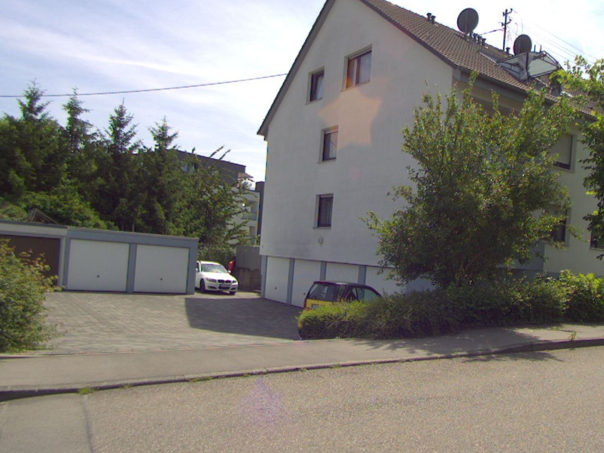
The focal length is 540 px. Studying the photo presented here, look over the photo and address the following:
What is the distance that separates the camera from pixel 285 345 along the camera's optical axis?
7.60 meters

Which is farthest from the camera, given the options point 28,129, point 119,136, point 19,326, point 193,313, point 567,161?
point 119,136

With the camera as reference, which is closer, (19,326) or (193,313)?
(19,326)

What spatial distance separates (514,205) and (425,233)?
5.72ft

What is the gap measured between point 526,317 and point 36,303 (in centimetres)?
883

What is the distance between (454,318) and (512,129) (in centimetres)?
386

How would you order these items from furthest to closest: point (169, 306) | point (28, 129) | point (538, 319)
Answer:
point (28, 129)
point (169, 306)
point (538, 319)

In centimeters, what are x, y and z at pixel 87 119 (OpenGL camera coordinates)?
(-1184, 563, -3081)

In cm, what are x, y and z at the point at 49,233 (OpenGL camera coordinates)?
(-988, -29, -2162)

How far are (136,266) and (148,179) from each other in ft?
30.2

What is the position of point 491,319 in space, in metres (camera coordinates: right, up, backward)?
(3.68, -1.74, -10.20)

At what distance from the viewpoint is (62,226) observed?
71.8 ft

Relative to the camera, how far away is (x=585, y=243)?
2056 cm

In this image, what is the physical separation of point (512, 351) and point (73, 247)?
19.2 m

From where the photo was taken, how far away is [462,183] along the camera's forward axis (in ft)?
30.7

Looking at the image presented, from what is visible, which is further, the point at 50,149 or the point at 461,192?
the point at 50,149

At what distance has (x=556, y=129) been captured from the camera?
10.4 m

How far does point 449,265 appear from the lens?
1116cm

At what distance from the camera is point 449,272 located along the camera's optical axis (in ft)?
35.9

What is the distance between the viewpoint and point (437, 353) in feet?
24.6

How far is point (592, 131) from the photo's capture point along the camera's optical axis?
1557 centimetres

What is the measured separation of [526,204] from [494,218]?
0.73m

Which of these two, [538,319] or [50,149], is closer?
[538,319]
